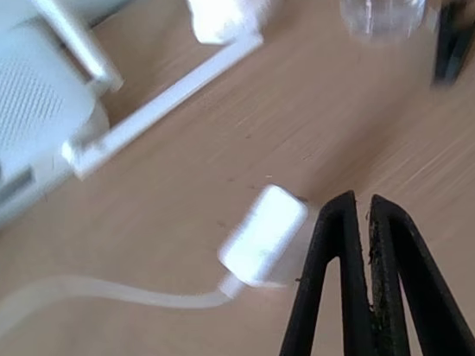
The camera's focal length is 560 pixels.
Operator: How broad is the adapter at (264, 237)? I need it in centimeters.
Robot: 3 cm
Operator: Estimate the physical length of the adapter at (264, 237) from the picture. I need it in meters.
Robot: 0.06 m
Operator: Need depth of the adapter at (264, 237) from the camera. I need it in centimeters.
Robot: 33 cm
